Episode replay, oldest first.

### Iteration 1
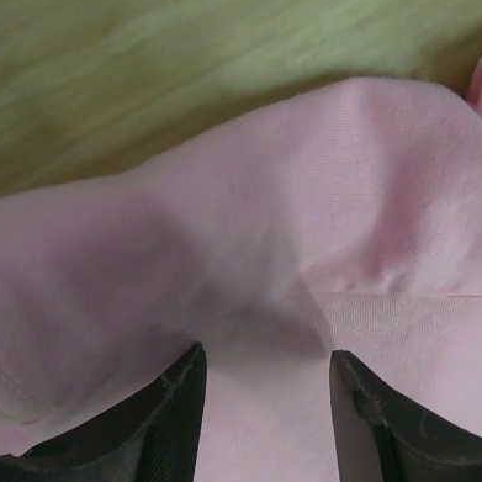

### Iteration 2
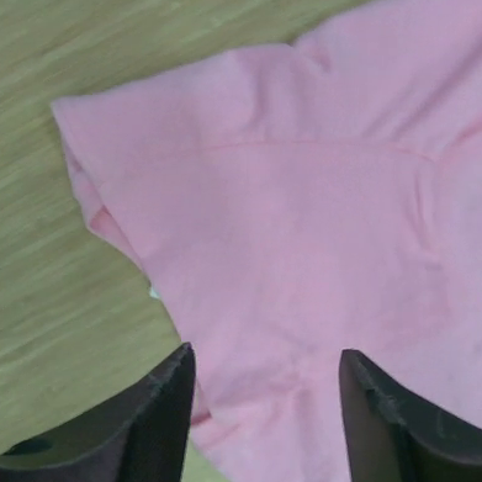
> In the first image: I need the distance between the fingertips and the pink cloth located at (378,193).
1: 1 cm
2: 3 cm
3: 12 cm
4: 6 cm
4
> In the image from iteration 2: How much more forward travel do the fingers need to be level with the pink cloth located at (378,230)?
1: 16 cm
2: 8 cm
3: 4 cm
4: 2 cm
1
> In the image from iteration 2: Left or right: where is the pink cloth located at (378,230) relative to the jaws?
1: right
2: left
1
